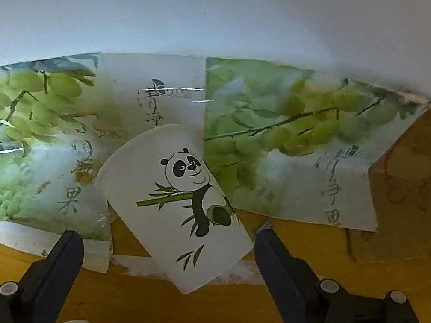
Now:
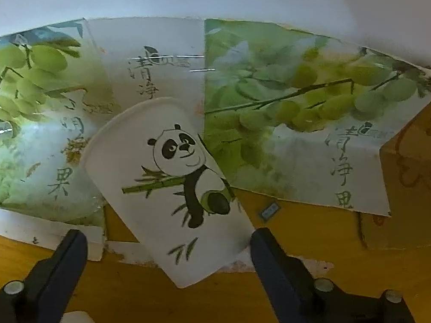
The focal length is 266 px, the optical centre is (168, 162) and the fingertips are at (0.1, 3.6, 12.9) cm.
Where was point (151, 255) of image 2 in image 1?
[157, 265]
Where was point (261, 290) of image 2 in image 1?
[263, 293]
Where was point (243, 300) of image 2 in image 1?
[238, 310]
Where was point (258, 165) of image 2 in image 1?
[253, 186]
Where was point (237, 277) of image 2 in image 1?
[234, 288]
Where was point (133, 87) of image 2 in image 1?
[141, 115]
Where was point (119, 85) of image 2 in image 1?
[128, 113]
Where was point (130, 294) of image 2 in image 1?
[132, 304]
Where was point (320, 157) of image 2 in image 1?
[310, 179]
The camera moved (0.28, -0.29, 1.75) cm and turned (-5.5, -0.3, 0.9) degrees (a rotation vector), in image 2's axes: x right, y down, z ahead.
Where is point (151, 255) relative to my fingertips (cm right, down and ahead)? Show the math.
Match in image 1: (157, 265)
Lens distortion: too large to triangulate
Estimated depth ≈ 12.0 cm
Right of the camera ≈ -0.8 cm
Down from the camera ≈ 4.4 cm
From the fingertips = (right, down, depth) - fingertips = (-0.8, 4.4, 12.0) - (0.1, 3.6, 12.9) = (-0.9, 0.8, -0.9) cm
Between the fingers? yes
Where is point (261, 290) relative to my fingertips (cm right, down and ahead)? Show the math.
Match in image 1: (263, 293)
Lens distortion: too large to triangulate
Estimated depth ≈ 14.6 cm
Right of the camera ≈ 5.8 cm
Down from the camera ≈ 8.0 cm
From the fingertips = (right, down, depth) - fingertips = (5.8, 8.0, 14.6) - (0.1, 3.6, 12.9) = (5.7, 4.4, 1.7) cm
Between the fingers? no
